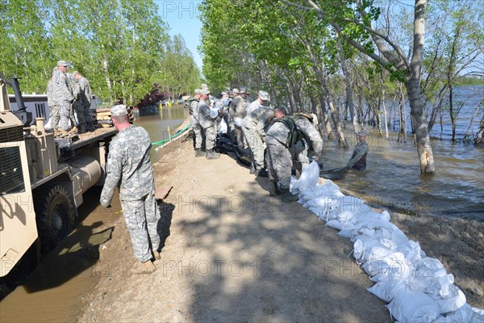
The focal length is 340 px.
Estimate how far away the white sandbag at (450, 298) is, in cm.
288.1
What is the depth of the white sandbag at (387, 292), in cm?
317.7
